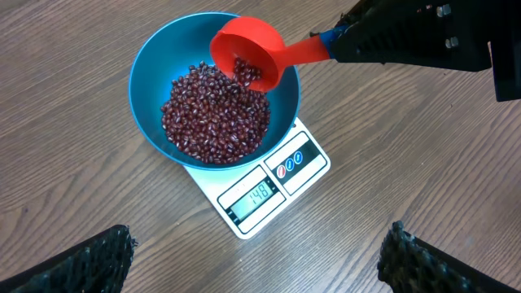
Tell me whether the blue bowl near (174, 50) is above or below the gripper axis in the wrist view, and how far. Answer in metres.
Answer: Should be 0.040 m up.
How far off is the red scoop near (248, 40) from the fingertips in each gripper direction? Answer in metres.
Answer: Head 0.009 m to the left, 0.057 m up and 0.147 m forward.
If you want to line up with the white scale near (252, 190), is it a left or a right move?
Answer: Going by the photo, left.
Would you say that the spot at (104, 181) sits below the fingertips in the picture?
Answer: No.
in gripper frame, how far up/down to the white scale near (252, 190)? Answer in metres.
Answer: The up/down move of the end effector in its own frame that lines it up with the white scale near (252, 190) is 0.118 m down.
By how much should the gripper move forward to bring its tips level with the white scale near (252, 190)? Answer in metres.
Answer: Roughly 0.196 m.
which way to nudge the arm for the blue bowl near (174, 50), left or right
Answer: The answer is left.
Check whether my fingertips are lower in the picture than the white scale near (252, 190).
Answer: Yes.
